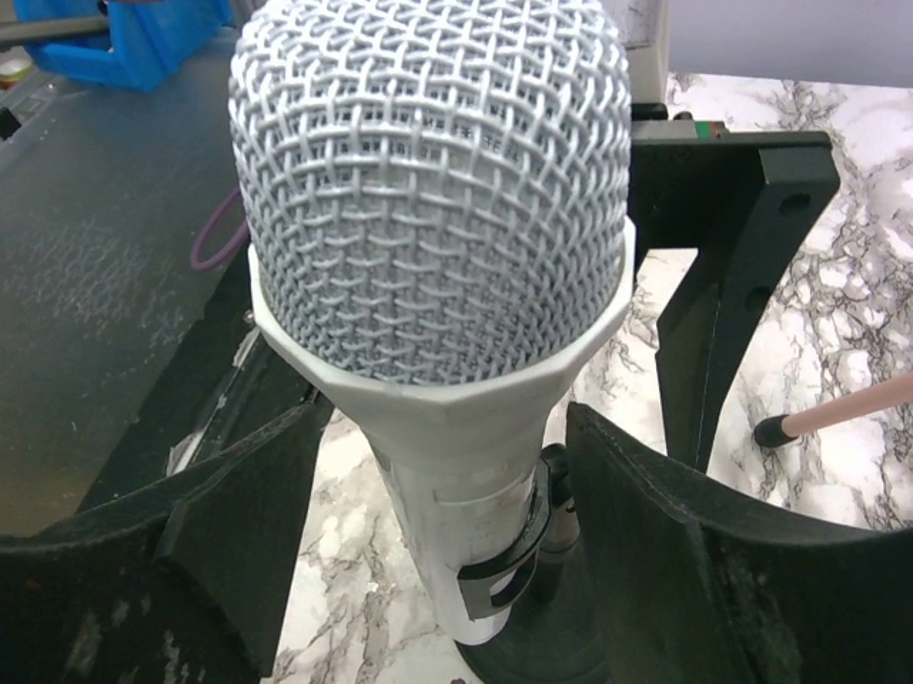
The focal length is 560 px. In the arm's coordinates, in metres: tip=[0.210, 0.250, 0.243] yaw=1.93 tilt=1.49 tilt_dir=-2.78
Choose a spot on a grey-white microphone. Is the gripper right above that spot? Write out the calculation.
Grey-white microphone: at (432, 148)
Where the gripper would land: (438, 419)
Offset right in the image ≈ 0.008 m
Offset up in the image ≈ -0.007 m (as if seen from straight overhead; perspective puts the point's pixel above the landing spot)
Image right, in the arm's axes = (cos(yaw), sin(yaw)) = (cos(1.93), sin(1.93)) = (-0.352, 0.936)
Image up, in the arm's axes = (-sin(yaw), cos(yaw)) = (-0.936, -0.352)
Move = offset right × image right + offset up × image up = 0.008 × (-0.352, 0.936) + (-0.007) × (-0.936, -0.352) = (0.004, 0.010) m
Target = tip + move = (0.210, 0.250) + (0.004, 0.010) = (0.214, 0.260) m
Length of the move = √(0.004² + 0.010²) = 0.011 m
Lined up (within 0.02 m)? 0.011 < 0.02, so yes
